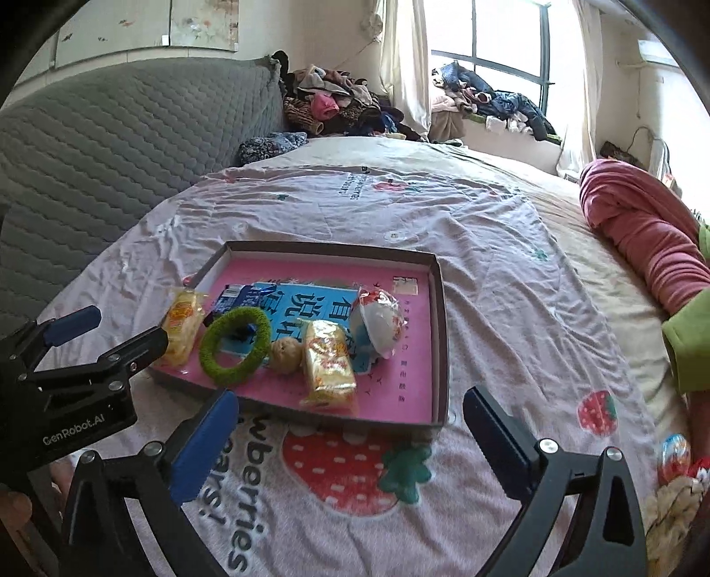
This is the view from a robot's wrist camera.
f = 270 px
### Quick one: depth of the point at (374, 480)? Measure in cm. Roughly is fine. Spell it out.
Eighteen centimetres.

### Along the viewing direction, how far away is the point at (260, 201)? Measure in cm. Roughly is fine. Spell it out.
Fifty-three centimetres.

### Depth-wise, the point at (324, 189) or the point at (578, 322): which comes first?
The point at (578, 322).

